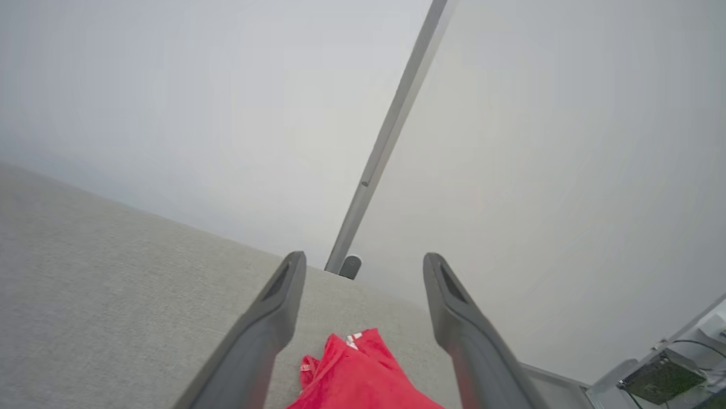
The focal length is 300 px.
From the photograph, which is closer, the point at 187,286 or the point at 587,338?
the point at 187,286

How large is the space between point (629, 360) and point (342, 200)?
1022 millimetres

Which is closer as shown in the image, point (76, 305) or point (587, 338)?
point (76, 305)

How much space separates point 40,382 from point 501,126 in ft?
2.319

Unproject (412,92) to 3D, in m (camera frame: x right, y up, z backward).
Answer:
(0.089, 0.202, -0.542)

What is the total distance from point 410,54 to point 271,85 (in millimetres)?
249

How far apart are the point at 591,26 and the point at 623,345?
0.888m

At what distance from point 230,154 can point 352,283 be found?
1.150 feet

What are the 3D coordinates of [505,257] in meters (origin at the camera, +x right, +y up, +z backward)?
(0.345, -0.130, -0.720)

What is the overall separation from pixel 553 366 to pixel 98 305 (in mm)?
1128

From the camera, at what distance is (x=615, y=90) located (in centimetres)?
54.3

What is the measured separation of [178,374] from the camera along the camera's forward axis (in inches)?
10.16

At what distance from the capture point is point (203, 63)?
0.513 metres

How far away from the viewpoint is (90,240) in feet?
1.124

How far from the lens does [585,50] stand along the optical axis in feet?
1.678

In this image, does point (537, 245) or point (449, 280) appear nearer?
point (449, 280)

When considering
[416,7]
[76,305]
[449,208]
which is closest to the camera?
[76,305]

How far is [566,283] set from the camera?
75.5 cm

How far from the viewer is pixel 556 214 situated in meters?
0.666

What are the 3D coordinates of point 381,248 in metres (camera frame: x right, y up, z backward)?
(0.043, -0.108, -0.719)

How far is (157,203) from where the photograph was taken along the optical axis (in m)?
0.637

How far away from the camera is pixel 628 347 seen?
2.776ft

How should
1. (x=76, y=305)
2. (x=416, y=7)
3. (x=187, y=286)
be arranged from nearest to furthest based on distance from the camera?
(x=76, y=305) < (x=187, y=286) < (x=416, y=7)
